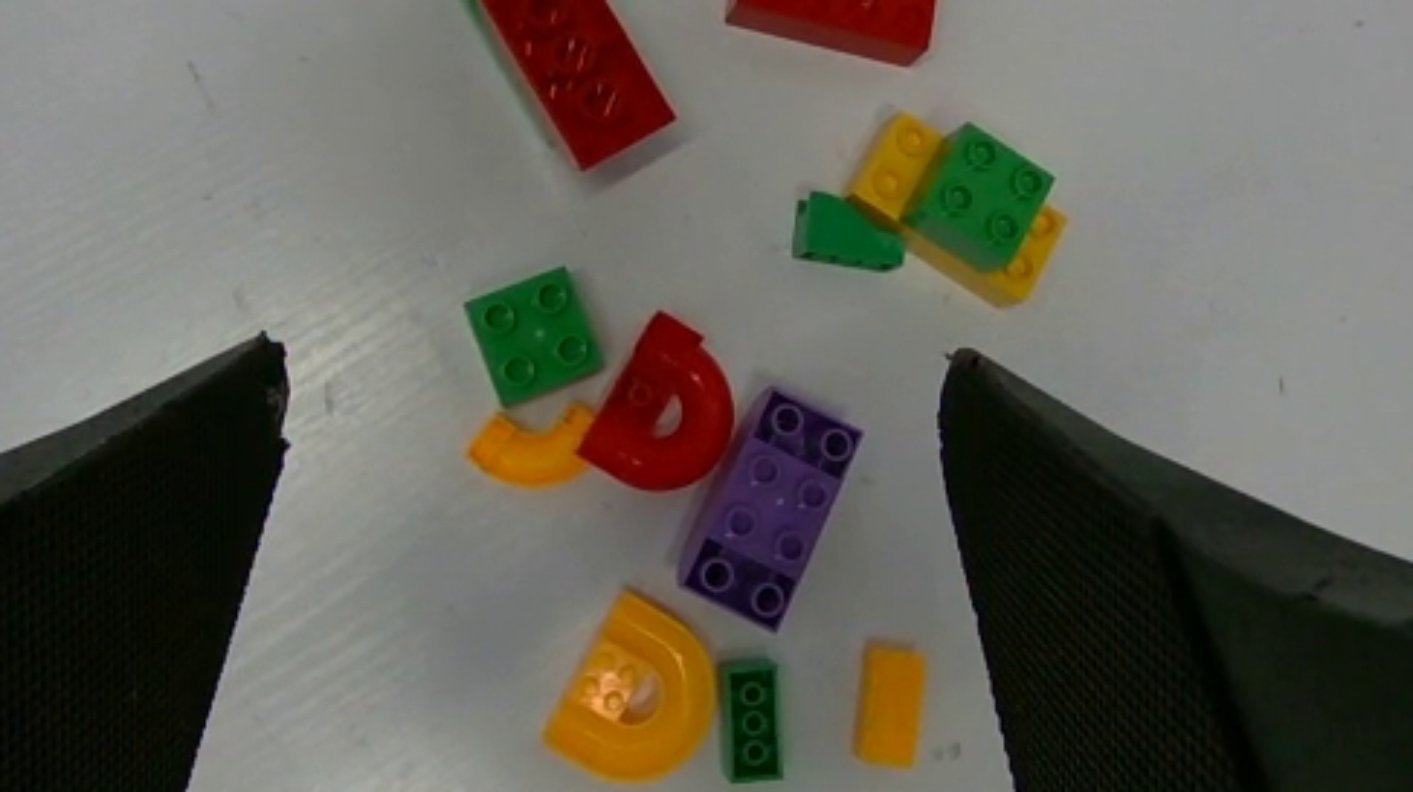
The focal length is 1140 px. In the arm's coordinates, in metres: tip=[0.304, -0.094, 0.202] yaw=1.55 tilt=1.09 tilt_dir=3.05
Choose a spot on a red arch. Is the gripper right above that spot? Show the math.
Red arch: pixel (662, 401)
Going straight down, the gripper lands at: (546, 422)
Error right in the image ≈ 0.033 m
Error up in the image ≈ 0.007 m
Image right, in the arm's axes = (cos(yaw), sin(yaw)) = (cos(1.55), sin(1.55)) = (0.021, 1.000)
Image up, in the arm's axes = (-sin(yaw), cos(yaw)) = (-1.000, 0.021)
Move = error right * image right + error up * image up = 0.033 * (0.021, 1.000) + 0.007 * (-1.000, 0.021) = (-0.006, 0.033) m
New position = tip + move = (0.304, -0.094) + (-0.006, 0.033) = (0.298, -0.061) m
Distance to move = sqrt((-0.006)^2 + 0.033^2) = 0.034 m
Lined up (within 0.02 m)? 0.034 >= 0.02, so no
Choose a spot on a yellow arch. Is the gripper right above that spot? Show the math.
Yellow arch: pixel (633, 686)
Going straight down, the gripper lands at: (546, 422)
Error right in the image ≈ 0.028 m
Error up in the image ≈ -0.074 m
Image right, in the arm's axes = (cos(yaw), sin(yaw)) = (cos(1.55), sin(1.55)) = (0.021, 1.000)
Image up, in the arm's axes = (-sin(yaw), cos(yaw)) = (-1.000, 0.021)
Move = error right * image right + error up * image up = 0.028 * (0.021, 1.000) + (-0.074) * (-1.000, 0.021) = (0.075, 0.026) m
New position = tip + move = (0.304, -0.094) + (0.075, 0.026) = (0.379, -0.068) m
Distance to move = sqrt(0.075^2 + 0.026^2) = 0.079 m
Lined up (within 0.02 m)? 0.079 >= 0.02, so no
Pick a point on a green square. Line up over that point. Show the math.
Green square: pixel (532, 332)
Going straight down, the gripper lands at: (546, 422)
Error right in the image ≈ -0.006 m
Error up in the image ≈ 0.025 m
Image right, in the arm's axes = (cos(yaw), sin(yaw)) = (cos(1.55), sin(1.55)) = (0.021, 1.000)
Image up, in the arm's axes = (-sin(yaw), cos(yaw)) = (-1.000, 0.021)
Move = error right * image right + error up * image up = -0.006 * (0.021, 1.000) + 0.025 * (-1.000, 0.021) = (-0.025, -0.005) m
New position = tip + move = (0.304, -0.094) + (-0.025, -0.005) = (0.279, -0.099) m
Distance to move = sqrt((-0.025)^2 + (-0.005)^2) = 0.025 m
Lined up to begin with (within 0.02 m)? 0.025 >= 0.02, so no
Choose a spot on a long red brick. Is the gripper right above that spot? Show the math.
Long red brick: pixel (575, 47)
Going straight down, the gripper lands at: (546, 422)
Error right in the image ≈ 0.004 m
Error up in the image ≈ 0.107 m
Image right, in the arm's axes = (cos(yaw), sin(yaw)) = (cos(1.55), sin(1.55)) = (0.021, 1.000)
Image up, in the arm's axes = (-sin(yaw), cos(yaw)) = (-1.000, 0.021)
Move = error right * image right + error up * image up = 0.004 * (0.021, 1.000) + 0.107 * (-1.000, 0.021) = (-0.107, 0.006) m
New position = tip + move = (0.304, -0.094) + (-0.107, 0.006) = (0.197, -0.088) m
Distance to move = sqrt((-0.107)^2 + 0.006^2) = 0.107 m
Lined up (within 0.02 m)? 0.107 >= 0.02, so no
